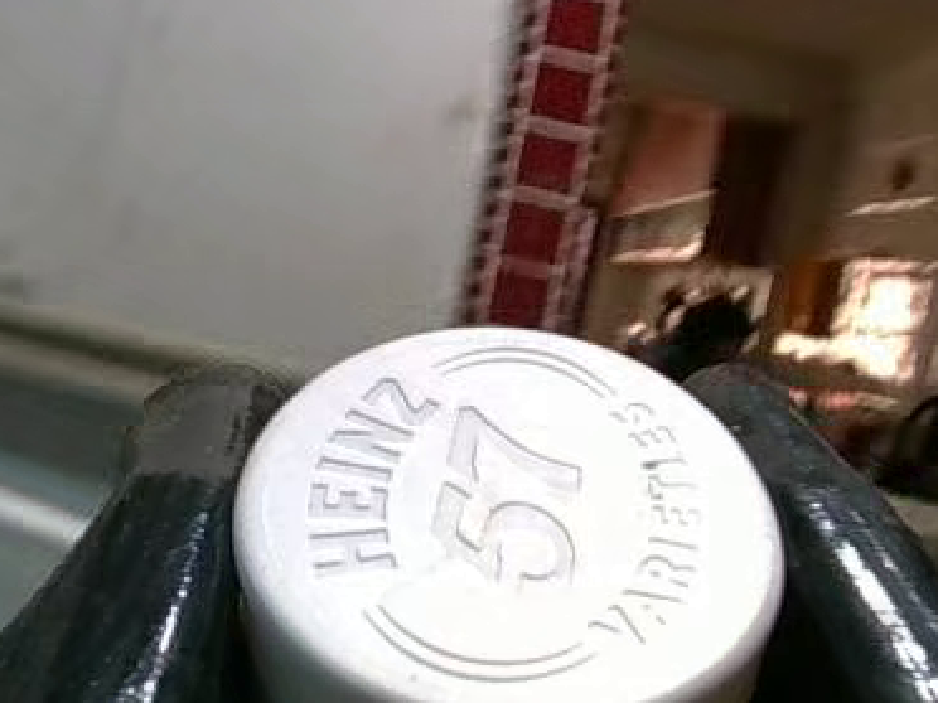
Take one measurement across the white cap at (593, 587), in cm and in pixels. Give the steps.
Real size ≈ 3.4 cm
Opposite edges: (252, 644), (780, 557)
Apparent size = √((780 − 252)² + (644 − 557)²) = 535 px
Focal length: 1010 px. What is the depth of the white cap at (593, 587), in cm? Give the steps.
Depth = focal length × real size ÷ apparent size = 1010 × 3.4 ÷ 535 = 6.4 cm
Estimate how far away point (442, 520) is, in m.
0.07
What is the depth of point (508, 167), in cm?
74.5
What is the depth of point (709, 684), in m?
0.06
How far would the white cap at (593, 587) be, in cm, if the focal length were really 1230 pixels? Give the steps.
Depth = focal length × real size ÷ apparent size = 1230 × 3.4 ÷ 535 = 7.8 cm
